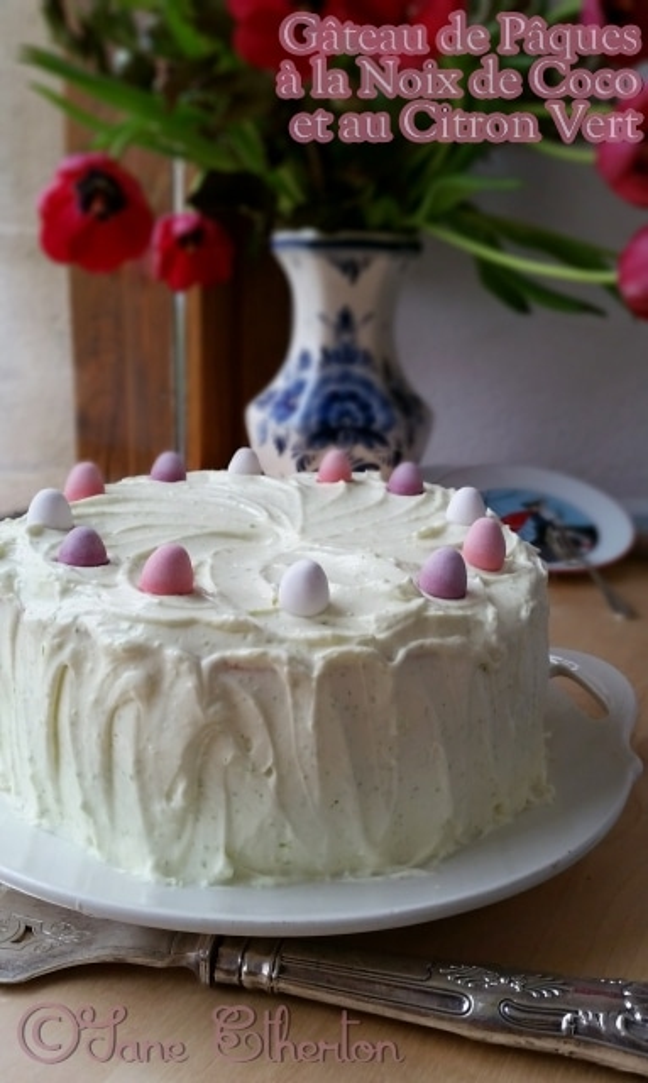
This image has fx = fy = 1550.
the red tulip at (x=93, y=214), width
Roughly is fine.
8 centimetres.
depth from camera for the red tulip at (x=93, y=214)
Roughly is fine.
98 centimetres.
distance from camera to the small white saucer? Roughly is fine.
101 centimetres.
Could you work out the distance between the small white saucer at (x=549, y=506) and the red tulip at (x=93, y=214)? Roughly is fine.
35 centimetres.
